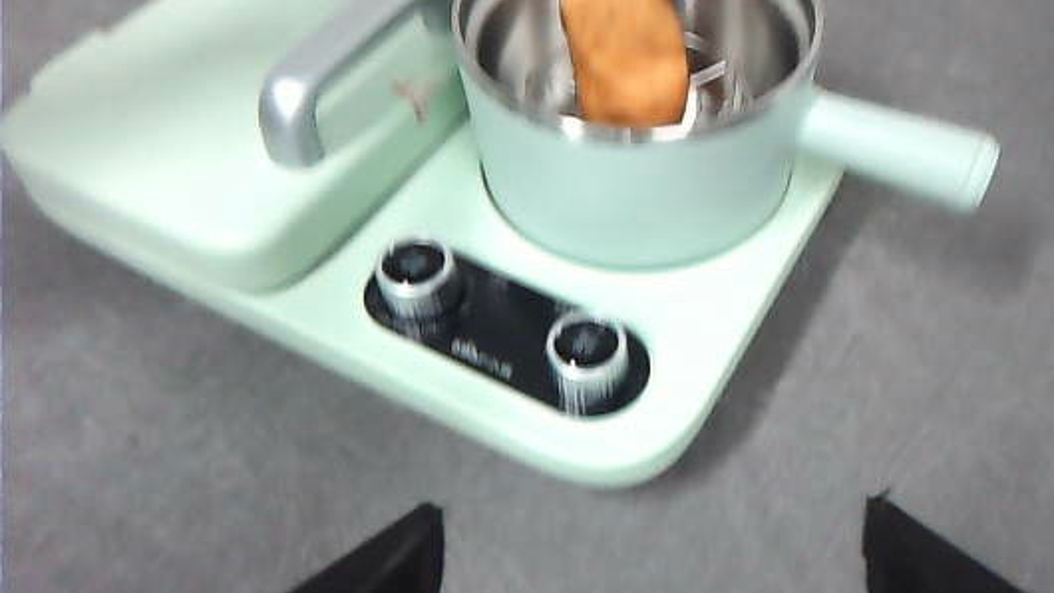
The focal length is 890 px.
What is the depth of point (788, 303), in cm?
46.6
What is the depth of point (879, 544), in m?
0.114
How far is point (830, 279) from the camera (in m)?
0.475
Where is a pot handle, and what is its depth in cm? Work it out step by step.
Location: (935, 160)
Edges: (805, 124), (990, 177)
Span in pixels = √((990 − 805)² + (177 − 124)²) = 192 px
True span ≈ 7.8 cm
Distance from the camera = focal length × true span / span in pixels = 890 × 7.8 / 192 = 36.2 cm
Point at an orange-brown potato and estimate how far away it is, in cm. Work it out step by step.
Location: (625, 34)
Edges: (571, 55), (682, 32)
Span in pixels = √((682 − 571)² + (55 − 32)²) = 113 px
True span ≈ 4.8 cm
Distance from the camera = focal length × true span / span in pixels = 890 × 4.8 / 113 = 37.8 cm
